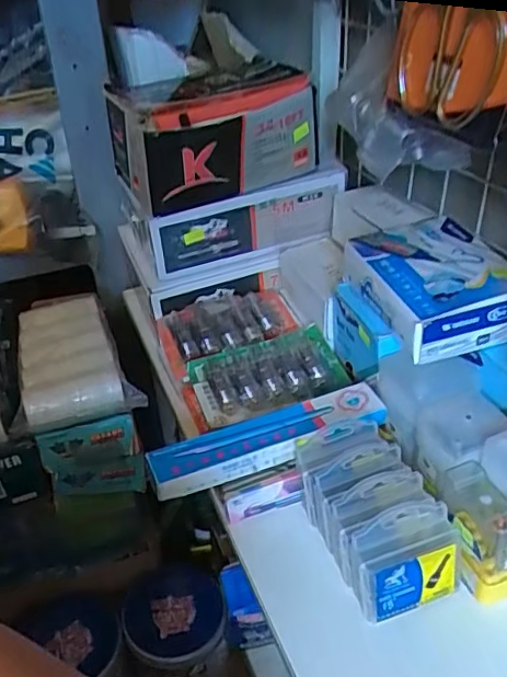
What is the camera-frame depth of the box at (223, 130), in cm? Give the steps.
Opposite edges: (113, 154), (316, 125)
Actual size across the view ~ 22.2 cm
Size in the image = sqrt((316 - 113)**2 + (154 - 125)**2) = 205 px
Focal length ~ 620 px
Distance = focal length * actual size / size in the image = 620 * 22.2 / 205 = 67.1 cm
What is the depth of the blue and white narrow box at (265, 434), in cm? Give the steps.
Opposite edges: (150, 479), (383, 403)
Actual size across the view ~ 20.6 cm
Size in the image = sqrt((383 - 150)**2 + (479 - 403)**2) = 245 px
Distance = focal length * actual size / size in the image = 620 * 20.6 / 245 = 52.1 cm
